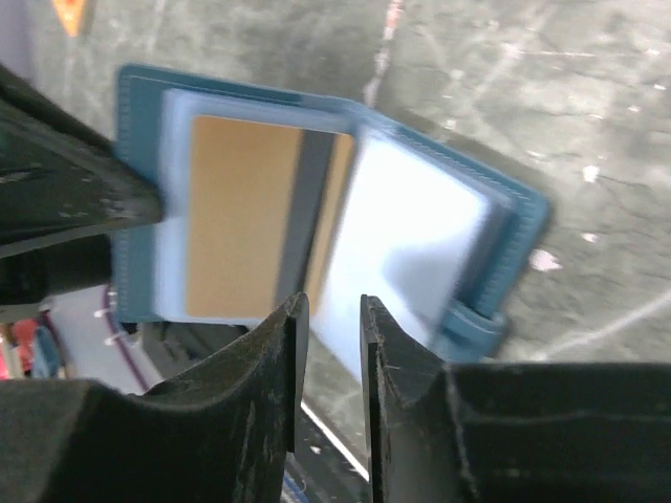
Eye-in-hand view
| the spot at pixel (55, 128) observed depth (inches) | 5.7 |
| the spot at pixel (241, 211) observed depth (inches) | 6.5 |
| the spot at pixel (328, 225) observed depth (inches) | 6.8 |
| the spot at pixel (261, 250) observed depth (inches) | 6.9 |
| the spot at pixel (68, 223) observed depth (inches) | 6.1 |
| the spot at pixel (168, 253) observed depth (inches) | 6.7 |
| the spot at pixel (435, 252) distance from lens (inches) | 5.7 |
